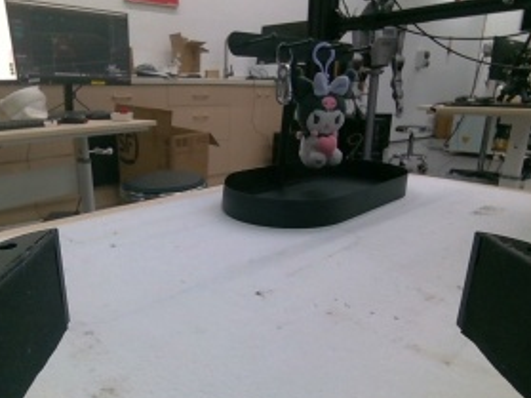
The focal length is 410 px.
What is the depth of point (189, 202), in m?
0.51
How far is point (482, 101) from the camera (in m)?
2.08
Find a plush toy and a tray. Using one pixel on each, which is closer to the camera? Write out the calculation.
Plush toy: pixel (320, 94), depth ≈ 51.5 cm
Tray: pixel (278, 189), depth ≈ 57.5 cm
Compare the depths: 51.5 < 57.5
Answer: plush toy
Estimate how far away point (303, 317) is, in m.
0.26
